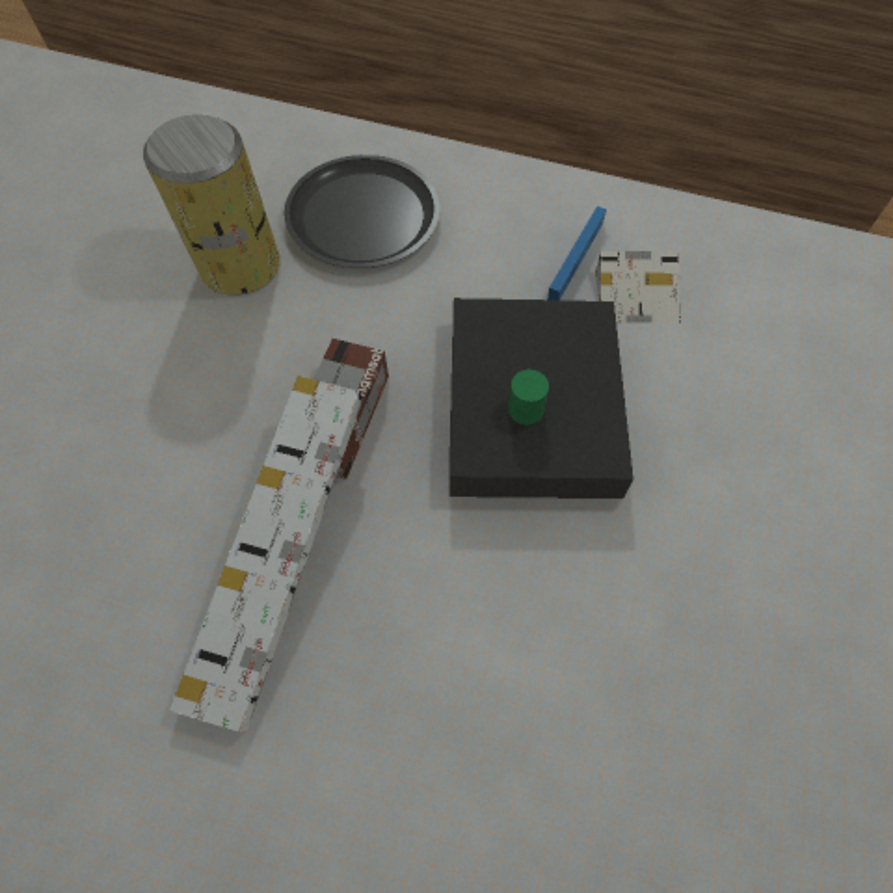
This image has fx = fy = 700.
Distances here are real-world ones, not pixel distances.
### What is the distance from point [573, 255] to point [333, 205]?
22 cm

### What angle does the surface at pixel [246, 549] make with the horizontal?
11°

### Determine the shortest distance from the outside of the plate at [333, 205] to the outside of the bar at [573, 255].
11 cm

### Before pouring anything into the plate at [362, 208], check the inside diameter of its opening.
12 cm

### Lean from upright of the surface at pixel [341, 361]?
90°

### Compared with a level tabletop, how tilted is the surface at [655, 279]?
26°

